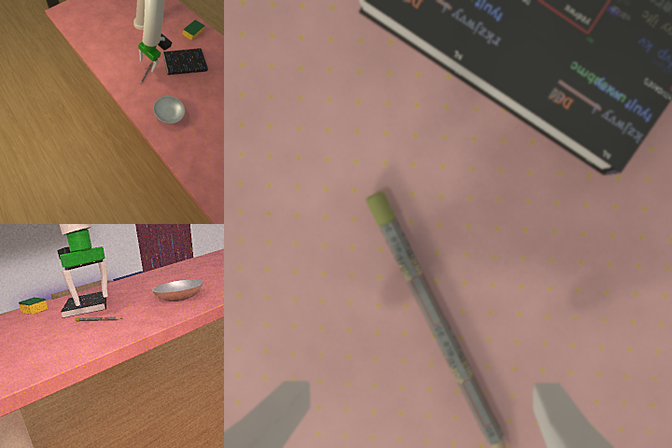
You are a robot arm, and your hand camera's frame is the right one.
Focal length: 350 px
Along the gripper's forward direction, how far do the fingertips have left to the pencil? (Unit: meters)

0.045m

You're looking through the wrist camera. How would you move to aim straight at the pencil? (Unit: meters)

Right: 0.002m, up: 0.009m

